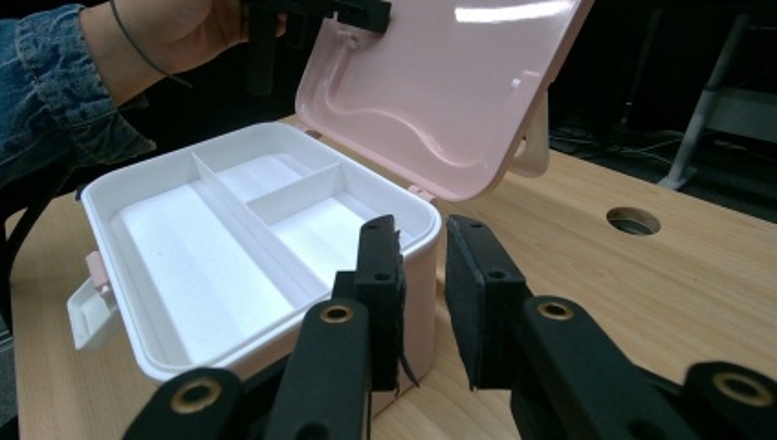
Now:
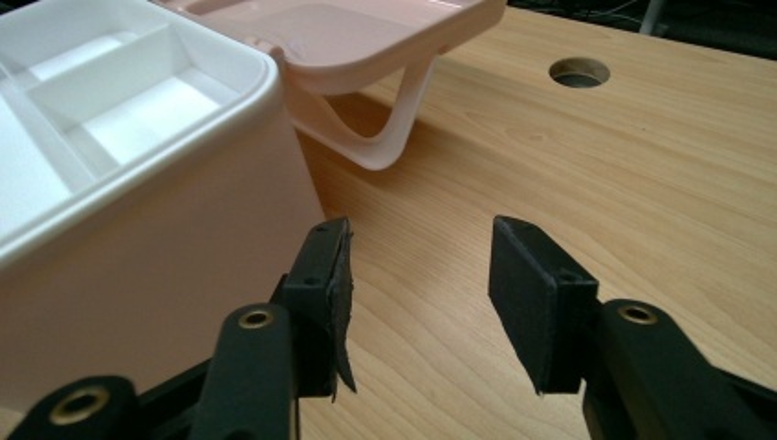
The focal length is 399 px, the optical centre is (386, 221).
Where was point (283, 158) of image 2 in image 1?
[429, 278]
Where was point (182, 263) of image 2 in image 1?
hidden
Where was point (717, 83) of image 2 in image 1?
[757, 246]
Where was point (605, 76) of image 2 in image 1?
[656, 226]
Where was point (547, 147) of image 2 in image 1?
[609, 283]
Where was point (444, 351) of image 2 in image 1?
out of view
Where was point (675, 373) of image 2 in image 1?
on the gripper
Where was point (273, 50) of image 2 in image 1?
[433, 199]
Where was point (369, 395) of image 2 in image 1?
out of view
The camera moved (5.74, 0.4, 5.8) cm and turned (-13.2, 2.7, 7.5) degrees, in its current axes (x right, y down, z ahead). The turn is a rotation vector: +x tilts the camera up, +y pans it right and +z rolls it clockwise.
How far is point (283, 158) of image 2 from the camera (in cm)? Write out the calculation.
Same point in image 1: (429, 278)
Lens distortion: small
Corrected for the turn = (429, 278) rotated by (13.2, -2.7, -7.5) degrees = (411, 181)
Shift in x = 411 - 283 = 128 px
Pixels from centre = 411 - 386 = 25 px
Depth = (focal length * move right - pixels from centre * move ahead) / shift = (399 * 5.74 - 25 * 5.8) / 128 = (2290.26 - 145) / 128 = 2145.26 / 128 = 16.8 cm
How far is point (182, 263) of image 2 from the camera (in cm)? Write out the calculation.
Same point in image 1: hidden, so can't triangulate
Estimated depth ≈ 15.5 cm
